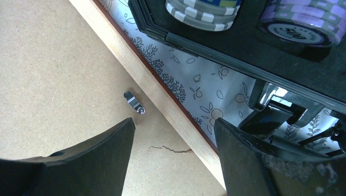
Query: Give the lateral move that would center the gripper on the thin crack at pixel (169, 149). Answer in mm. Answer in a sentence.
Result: Seen from the wrist camera, the thin crack at pixel (169, 149) is offset from the fingertips by 4 mm left.
